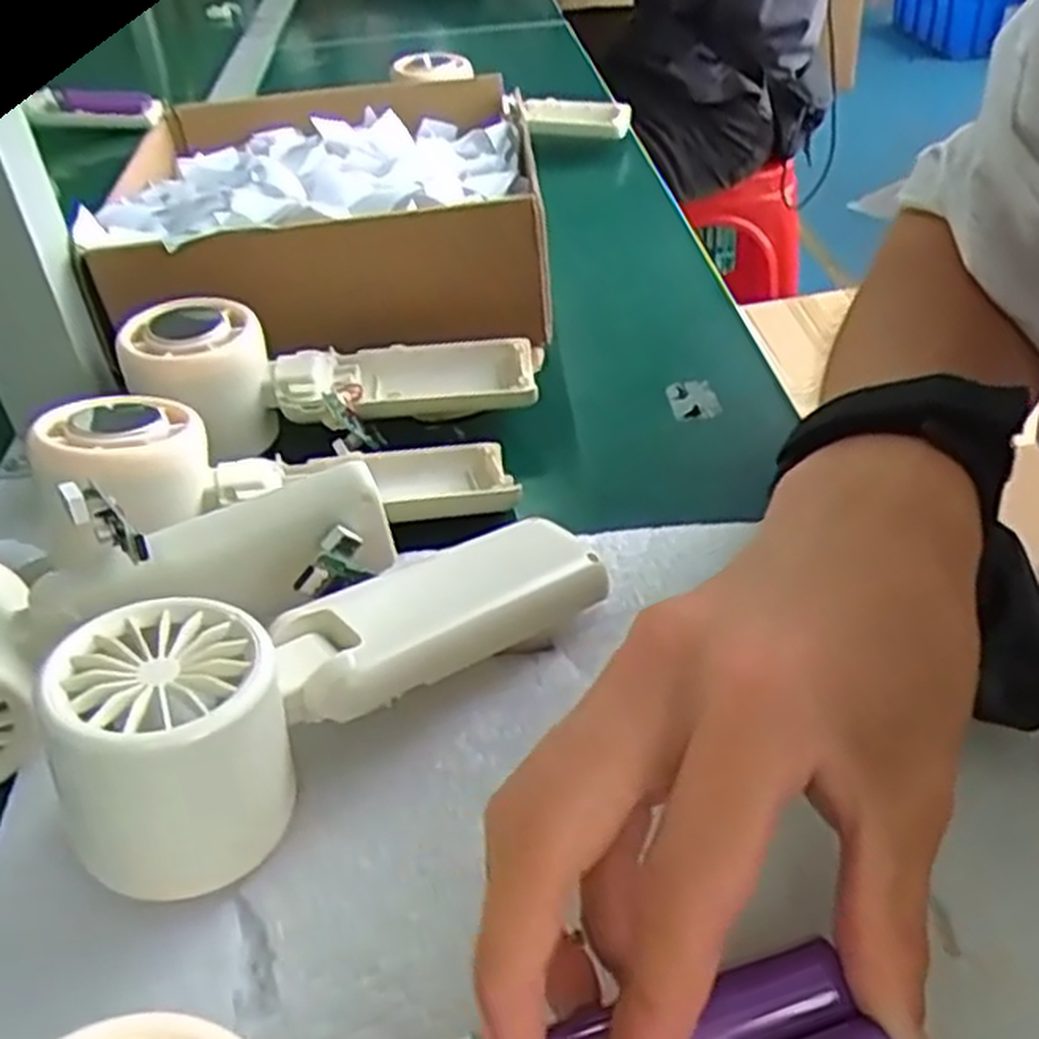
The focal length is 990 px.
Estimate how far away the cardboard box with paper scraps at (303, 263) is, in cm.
51.9
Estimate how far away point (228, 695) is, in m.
0.25
